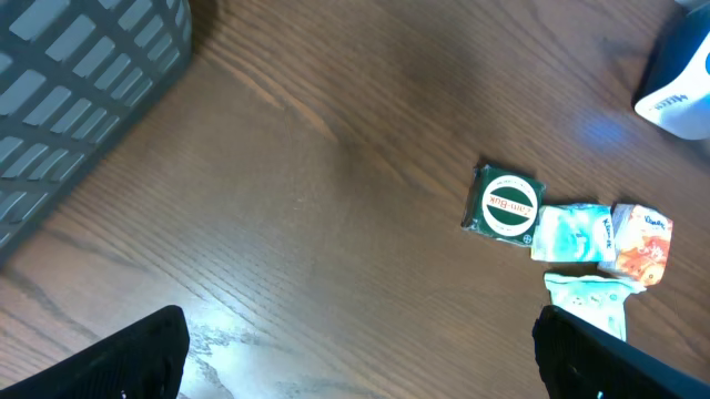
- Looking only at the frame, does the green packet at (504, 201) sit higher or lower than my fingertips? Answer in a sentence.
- The green packet at (504, 201) is higher in the frame.
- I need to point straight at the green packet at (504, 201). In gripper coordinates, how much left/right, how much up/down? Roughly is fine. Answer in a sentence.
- Move the gripper 13 centimeters to the right and 7 centimeters down.
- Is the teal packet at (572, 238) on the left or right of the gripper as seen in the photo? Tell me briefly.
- Right!
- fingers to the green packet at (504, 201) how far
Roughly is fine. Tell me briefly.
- Around 27 centimeters, I'd say.
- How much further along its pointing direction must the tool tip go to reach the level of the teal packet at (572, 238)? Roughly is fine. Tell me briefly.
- Estimated 21 centimeters.
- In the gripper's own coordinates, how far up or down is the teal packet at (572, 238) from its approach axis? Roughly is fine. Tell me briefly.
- Shift 11 centimeters down.
